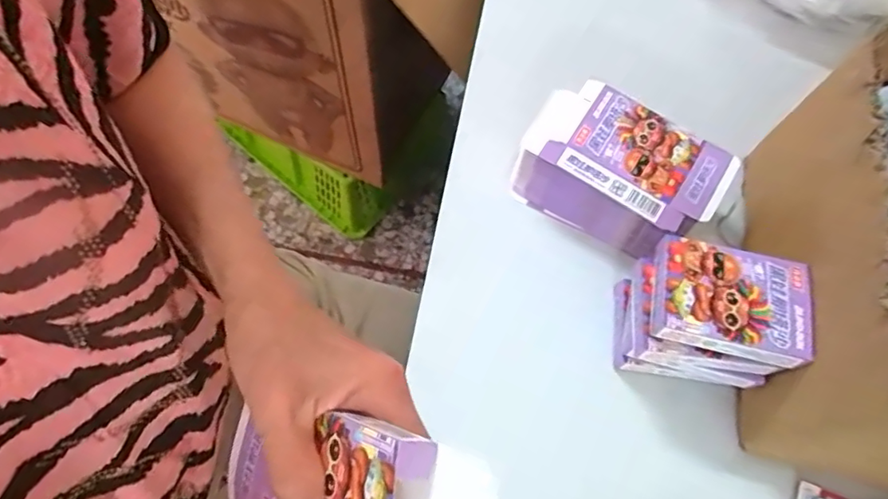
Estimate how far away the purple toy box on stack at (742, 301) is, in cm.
35.5
